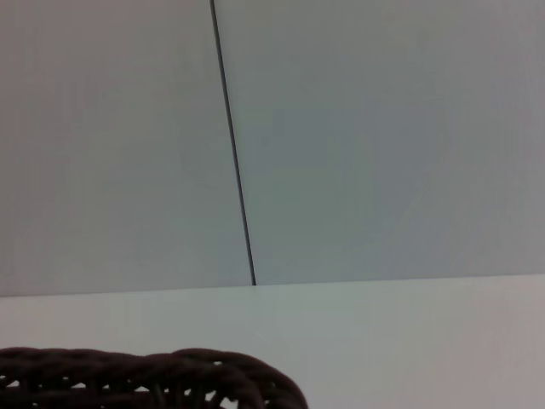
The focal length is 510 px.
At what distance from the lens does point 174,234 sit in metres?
0.495

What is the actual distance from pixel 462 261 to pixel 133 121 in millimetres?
318

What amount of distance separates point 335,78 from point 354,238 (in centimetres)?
14.2

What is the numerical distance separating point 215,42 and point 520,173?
273 millimetres

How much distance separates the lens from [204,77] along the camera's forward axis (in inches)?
17.27

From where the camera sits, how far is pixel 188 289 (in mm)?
516

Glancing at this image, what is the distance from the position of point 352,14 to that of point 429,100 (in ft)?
0.303

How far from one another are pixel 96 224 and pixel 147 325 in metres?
0.120

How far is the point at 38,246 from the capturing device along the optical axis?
526 millimetres

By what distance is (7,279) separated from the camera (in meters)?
0.546

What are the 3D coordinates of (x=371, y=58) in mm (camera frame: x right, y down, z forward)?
(74, -118, 413)

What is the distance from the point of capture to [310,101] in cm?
43.2

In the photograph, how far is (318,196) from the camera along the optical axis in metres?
0.459

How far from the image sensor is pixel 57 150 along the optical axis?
0.486m

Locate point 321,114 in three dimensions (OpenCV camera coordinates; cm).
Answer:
(3.6, -7.7, 43.5)

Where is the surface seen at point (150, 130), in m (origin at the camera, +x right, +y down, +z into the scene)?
(-0.115, -0.067, 0.464)

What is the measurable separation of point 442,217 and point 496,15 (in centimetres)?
16.5

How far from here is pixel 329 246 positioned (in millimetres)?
474
